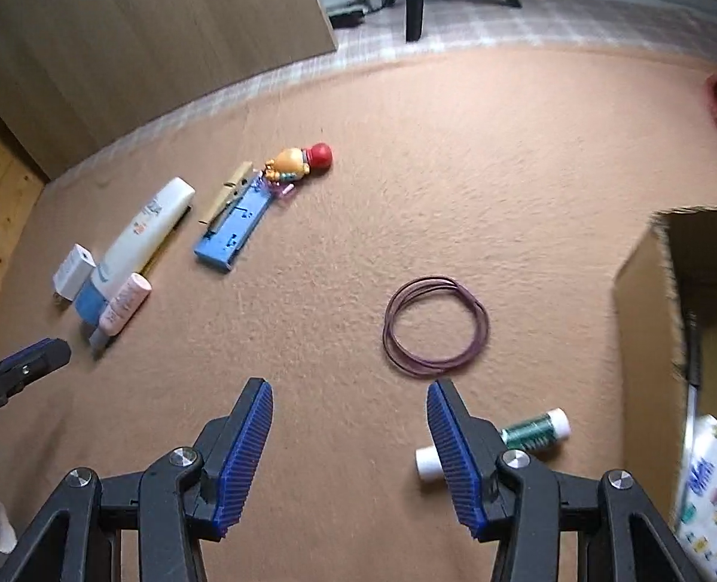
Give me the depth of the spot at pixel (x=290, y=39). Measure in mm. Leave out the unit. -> 318
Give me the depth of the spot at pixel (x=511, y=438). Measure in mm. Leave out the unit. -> 142
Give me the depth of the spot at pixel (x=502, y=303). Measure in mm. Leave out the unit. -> 181
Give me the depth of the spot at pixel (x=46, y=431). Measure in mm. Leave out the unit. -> 245
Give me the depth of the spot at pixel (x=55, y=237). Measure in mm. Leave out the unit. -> 371
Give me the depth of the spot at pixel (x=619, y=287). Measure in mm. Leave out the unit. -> 153
